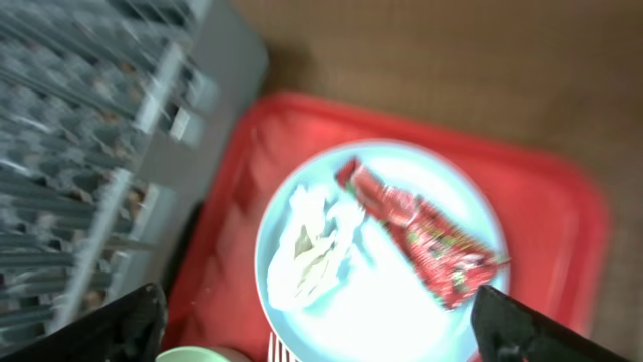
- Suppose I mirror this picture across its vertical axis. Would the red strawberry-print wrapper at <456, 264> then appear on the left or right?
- Left.
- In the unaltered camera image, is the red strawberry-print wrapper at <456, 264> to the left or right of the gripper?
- Right.
